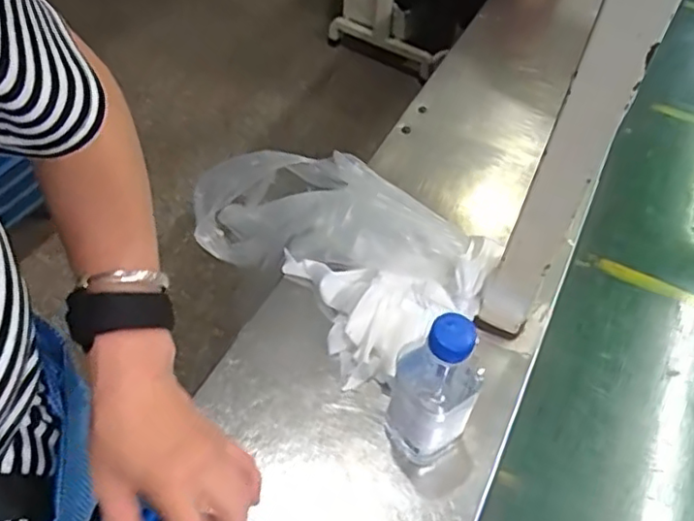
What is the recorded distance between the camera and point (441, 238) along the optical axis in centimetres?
60.5

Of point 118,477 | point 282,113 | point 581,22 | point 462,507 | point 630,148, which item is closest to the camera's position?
point 118,477

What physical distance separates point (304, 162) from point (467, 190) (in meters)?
0.224

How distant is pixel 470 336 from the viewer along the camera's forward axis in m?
0.427

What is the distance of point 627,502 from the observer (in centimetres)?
54.3

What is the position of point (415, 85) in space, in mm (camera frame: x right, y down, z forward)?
(212, -542, 1925)

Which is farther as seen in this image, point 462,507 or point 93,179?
point 462,507

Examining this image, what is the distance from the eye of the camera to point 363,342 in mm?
583

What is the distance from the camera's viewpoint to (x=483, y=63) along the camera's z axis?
0.930 m

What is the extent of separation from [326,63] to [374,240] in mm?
1637

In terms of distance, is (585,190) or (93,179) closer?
(93,179)

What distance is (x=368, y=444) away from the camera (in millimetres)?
539

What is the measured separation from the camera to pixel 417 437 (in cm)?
49.8

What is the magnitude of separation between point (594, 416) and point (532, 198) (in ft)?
0.791

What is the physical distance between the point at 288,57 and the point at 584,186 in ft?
6.205

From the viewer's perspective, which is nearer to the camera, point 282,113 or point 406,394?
point 406,394

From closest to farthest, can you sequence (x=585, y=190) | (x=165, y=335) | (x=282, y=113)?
(x=165, y=335) < (x=585, y=190) < (x=282, y=113)

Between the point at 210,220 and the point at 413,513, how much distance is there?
46.9 cm

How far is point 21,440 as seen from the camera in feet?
1.297

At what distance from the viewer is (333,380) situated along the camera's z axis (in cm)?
57.8

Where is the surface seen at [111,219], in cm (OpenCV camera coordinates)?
(-14.8, -2.6, 39.0)

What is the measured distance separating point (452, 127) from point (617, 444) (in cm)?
43.9

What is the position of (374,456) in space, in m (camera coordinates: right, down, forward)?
(0.024, 0.168, 0.534)
